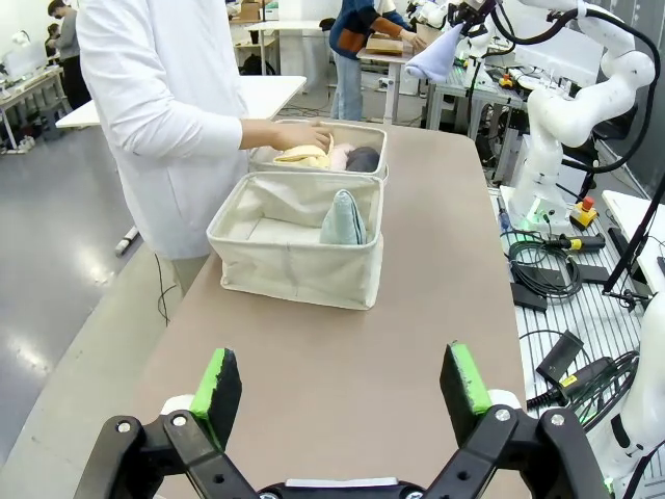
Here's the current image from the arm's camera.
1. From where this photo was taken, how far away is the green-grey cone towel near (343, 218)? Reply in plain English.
The camera sees the green-grey cone towel near (343, 218) at a depth of 53.3 centimetres.
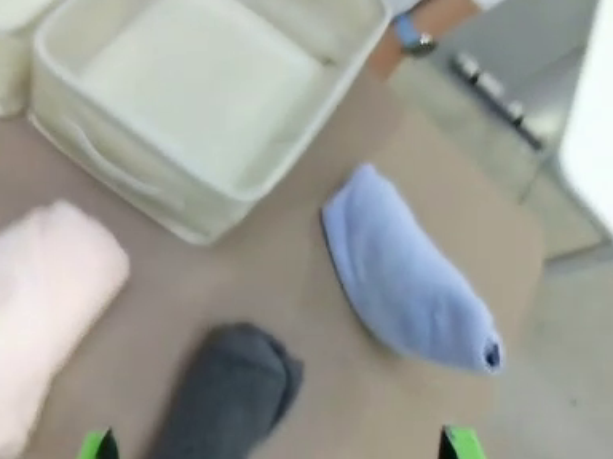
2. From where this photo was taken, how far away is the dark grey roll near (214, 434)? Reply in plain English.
The camera sees the dark grey roll near (214, 434) at a depth of 42.6 centimetres.
